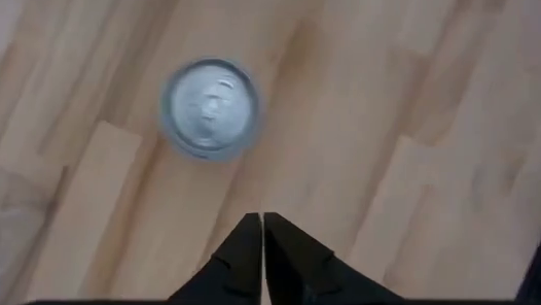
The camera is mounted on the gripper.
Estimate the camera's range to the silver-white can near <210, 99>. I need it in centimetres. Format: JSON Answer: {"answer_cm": 19.2}
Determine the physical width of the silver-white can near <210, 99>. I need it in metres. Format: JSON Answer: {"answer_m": 0.057}
